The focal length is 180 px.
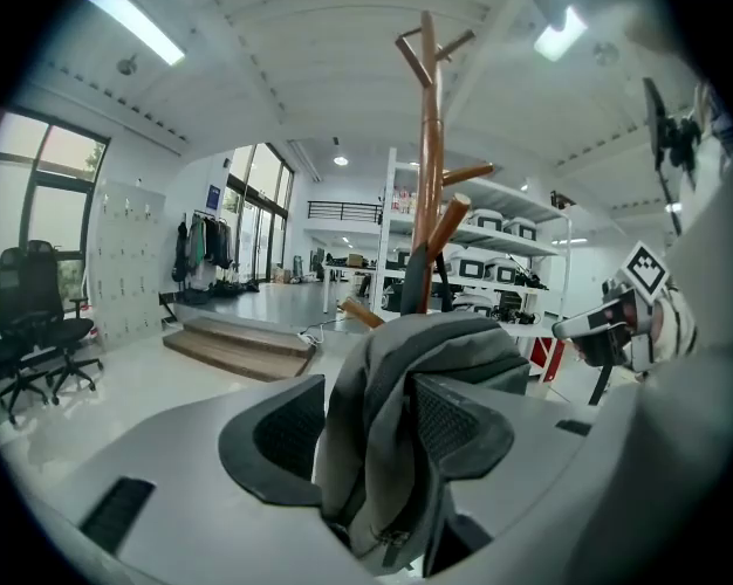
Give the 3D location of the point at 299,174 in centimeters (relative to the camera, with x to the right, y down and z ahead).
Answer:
(-262.2, -458.5, 588.7)

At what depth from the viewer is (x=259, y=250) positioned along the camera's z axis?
15.237ft

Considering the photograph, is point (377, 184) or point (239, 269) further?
point (377, 184)

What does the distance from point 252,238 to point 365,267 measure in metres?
3.711

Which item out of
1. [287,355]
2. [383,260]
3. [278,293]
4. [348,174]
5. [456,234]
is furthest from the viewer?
[348,174]

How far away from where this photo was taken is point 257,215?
4.307m

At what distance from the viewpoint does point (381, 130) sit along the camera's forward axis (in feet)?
5.180

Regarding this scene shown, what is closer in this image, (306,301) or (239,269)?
(306,301)

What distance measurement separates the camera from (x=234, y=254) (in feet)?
12.076

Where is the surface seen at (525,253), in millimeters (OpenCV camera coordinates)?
(1674, -413, 1472)

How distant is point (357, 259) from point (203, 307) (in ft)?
8.147

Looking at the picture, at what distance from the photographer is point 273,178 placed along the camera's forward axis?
4712mm

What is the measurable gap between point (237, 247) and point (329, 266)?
120.26 inches

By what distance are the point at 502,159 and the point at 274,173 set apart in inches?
238.91

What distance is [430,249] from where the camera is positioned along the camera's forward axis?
0.178 m

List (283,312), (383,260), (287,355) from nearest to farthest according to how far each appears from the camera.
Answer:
(383,260), (287,355), (283,312)

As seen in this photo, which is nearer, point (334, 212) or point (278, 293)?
point (278, 293)

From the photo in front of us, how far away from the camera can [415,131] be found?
1.531 m

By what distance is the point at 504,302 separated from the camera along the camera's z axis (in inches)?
131.07

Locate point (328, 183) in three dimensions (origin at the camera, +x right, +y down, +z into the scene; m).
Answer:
(-1.626, -4.680, 6.749)

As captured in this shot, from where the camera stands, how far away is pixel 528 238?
126.6cm

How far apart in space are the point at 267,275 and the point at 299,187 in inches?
142.68

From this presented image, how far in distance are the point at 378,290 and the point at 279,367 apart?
3.578 feet
